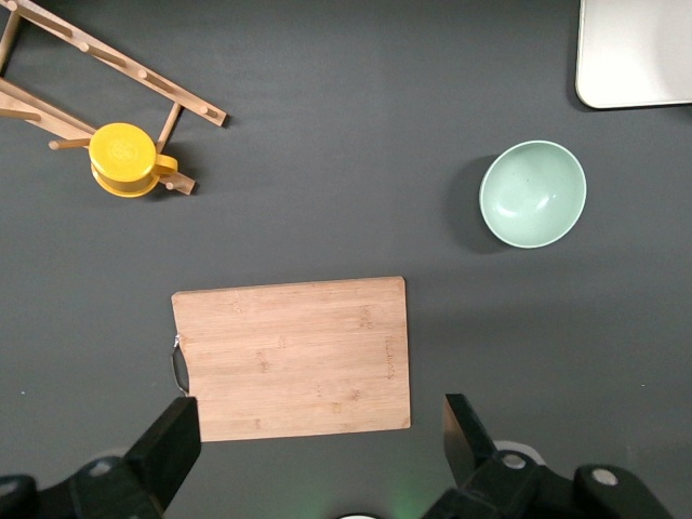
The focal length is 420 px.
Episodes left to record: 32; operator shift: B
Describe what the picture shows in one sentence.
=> A black gripper is over a dark grey surface with a wooden cutting board, a pale green bowl, a yellow mug on a wooden rack and part of a white tray.
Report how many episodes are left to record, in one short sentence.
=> There are 32 episodes left to record.
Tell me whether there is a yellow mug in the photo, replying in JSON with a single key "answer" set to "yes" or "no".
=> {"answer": "yes"}
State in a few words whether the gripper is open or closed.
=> The gripper is open.
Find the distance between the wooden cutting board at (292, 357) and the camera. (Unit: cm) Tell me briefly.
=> The wooden cutting board at (292, 357) sits about 61.2 centimetres away.
